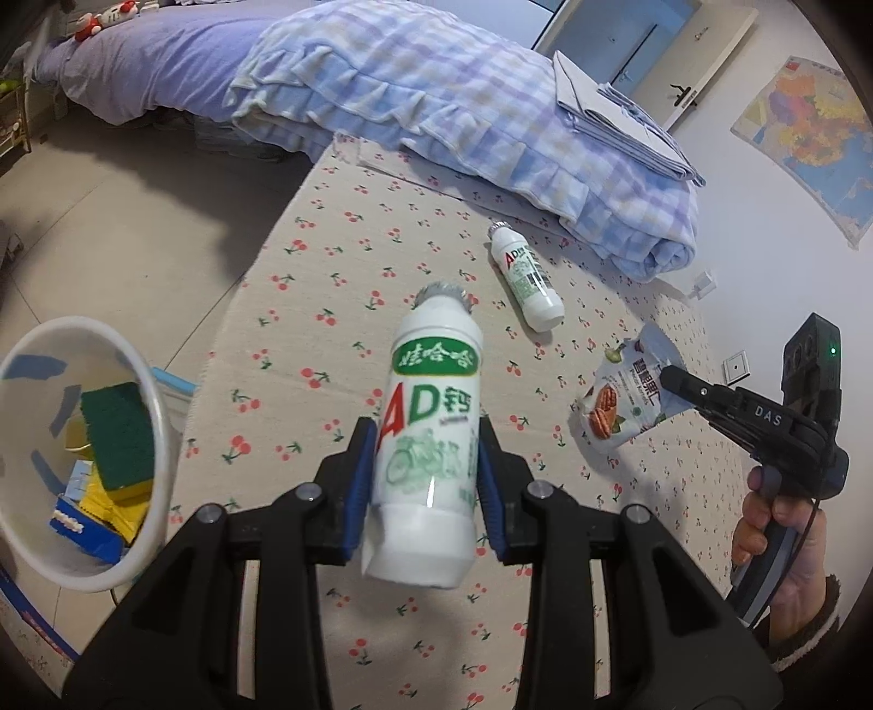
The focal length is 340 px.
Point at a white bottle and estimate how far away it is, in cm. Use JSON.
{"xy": [419, 533], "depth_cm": 7.5}
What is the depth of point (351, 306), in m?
0.233
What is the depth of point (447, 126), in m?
0.306
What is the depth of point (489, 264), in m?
0.321
